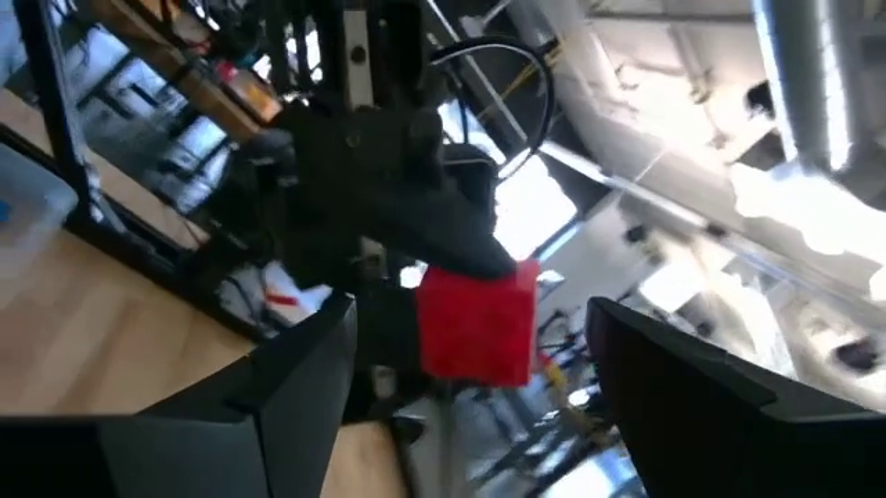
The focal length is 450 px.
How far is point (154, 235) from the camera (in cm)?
53.6
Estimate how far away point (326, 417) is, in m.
0.08
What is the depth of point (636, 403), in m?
0.09
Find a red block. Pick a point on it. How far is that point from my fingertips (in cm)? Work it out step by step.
Where the fingertips would meet: pixel (484, 322), depth ≈ 10.9 cm
Red block: pixel (475, 311), depth ≈ 12.6 cm
Ahead = object depth - fingertip depth = 12.6 - 10.9 = 1.7 cm
Right of the fingertips ≈ -0.1 cm
Down from the fingertips ≈ 0.0 cm
Distance = √(ahead² + right² + down²) = √(1.7² + (-0.1)² + 0.0²) = 1.7 cm
